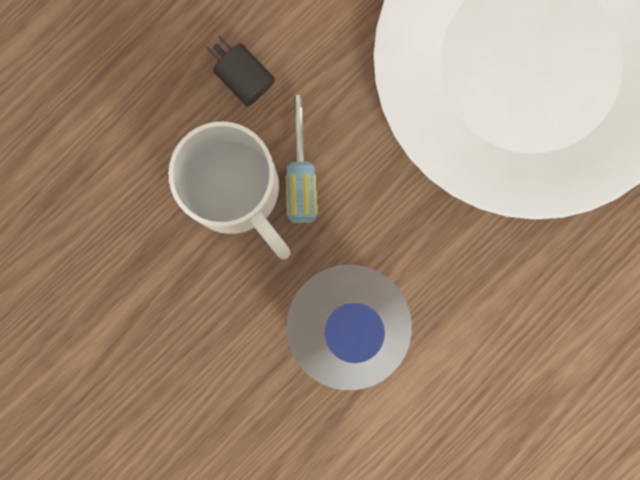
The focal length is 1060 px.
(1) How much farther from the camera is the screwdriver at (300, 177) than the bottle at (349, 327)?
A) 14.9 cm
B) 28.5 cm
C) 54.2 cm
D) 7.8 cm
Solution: B)
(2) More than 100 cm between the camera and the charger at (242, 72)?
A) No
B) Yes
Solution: A)
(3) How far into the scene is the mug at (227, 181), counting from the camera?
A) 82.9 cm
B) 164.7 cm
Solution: A)
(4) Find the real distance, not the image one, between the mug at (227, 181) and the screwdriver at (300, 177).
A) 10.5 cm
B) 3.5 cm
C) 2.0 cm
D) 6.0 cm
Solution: D)
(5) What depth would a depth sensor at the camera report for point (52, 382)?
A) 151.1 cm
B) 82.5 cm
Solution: B)
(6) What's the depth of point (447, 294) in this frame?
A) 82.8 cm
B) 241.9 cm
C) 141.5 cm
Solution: A)
